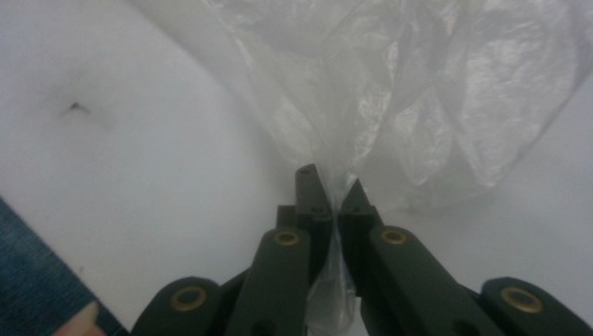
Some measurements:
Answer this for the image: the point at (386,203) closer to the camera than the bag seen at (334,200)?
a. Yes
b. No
b
